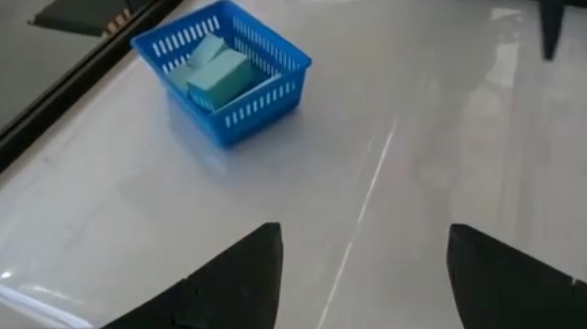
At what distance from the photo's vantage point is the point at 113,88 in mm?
493

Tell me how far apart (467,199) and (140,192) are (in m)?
0.281

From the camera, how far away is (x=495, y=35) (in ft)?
1.593

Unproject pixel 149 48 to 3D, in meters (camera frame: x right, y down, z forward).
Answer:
(-0.145, -0.119, 0.458)

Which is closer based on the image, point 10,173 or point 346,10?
point 10,173

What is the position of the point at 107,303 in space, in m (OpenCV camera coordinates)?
(-0.135, 0.102, 0.331)

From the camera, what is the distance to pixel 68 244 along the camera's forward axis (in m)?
0.370

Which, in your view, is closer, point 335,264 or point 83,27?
point 335,264

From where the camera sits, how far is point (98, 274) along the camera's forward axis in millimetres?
349

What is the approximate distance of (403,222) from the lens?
346 millimetres

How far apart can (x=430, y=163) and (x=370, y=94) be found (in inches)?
4.13

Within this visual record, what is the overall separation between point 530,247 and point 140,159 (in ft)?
1.132

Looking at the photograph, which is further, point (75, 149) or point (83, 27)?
point (83, 27)

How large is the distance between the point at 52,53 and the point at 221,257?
2.286 m

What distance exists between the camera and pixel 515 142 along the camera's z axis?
386mm

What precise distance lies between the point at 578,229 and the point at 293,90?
10.56 inches

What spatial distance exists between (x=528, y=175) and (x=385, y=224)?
13.4 centimetres

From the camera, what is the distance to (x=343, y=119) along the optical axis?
0.426 meters

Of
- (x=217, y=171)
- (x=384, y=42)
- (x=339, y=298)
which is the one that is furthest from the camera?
(x=384, y=42)

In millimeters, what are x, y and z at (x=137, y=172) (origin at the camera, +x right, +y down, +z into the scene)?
(-141, 7, 412)

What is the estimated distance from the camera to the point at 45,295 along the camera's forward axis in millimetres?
342

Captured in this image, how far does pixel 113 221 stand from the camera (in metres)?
0.380

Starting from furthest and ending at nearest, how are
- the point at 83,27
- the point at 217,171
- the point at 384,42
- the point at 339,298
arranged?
the point at 83,27
the point at 384,42
the point at 217,171
the point at 339,298
